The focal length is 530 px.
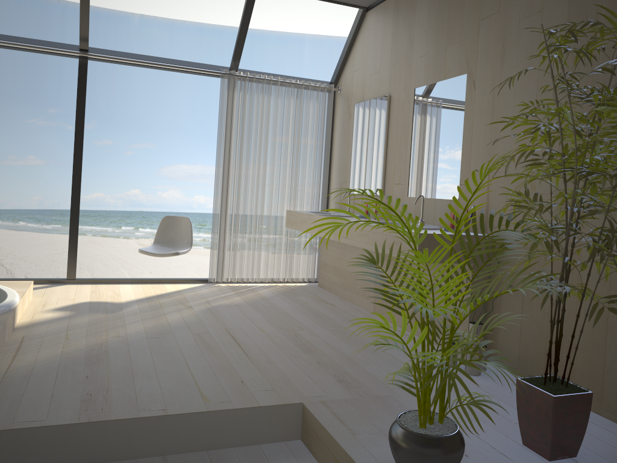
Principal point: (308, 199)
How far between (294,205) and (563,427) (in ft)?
12.2

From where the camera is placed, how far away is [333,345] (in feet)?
11.3

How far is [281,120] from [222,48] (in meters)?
10.7

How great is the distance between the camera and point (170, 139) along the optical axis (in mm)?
15025

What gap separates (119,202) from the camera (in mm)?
14677

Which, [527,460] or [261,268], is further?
[261,268]

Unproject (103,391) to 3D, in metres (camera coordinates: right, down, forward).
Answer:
(-0.94, 0.88, 2.46)

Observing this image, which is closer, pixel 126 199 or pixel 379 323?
pixel 379 323

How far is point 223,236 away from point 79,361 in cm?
247

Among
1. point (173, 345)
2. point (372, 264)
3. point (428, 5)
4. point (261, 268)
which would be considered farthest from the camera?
point (261, 268)

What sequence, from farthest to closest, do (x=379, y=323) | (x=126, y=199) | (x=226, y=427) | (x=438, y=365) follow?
(x=126, y=199)
(x=226, y=427)
(x=379, y=323)
(x=438, y=365)

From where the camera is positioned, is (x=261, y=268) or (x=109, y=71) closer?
(x=261, y=268)

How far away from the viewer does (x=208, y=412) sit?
2.31 m

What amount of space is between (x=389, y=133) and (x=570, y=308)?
2254 millimetres

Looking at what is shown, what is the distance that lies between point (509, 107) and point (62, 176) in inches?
524

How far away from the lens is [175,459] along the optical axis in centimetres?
222

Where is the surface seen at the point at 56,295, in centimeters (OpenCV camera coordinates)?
(-205, 78, 434)

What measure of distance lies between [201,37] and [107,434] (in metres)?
14.3

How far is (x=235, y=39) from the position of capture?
602 inches

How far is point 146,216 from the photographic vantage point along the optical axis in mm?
14916

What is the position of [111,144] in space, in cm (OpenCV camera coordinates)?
(-538, -149, 1454)

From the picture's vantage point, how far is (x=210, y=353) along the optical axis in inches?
122

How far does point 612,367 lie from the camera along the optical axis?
2501 mm
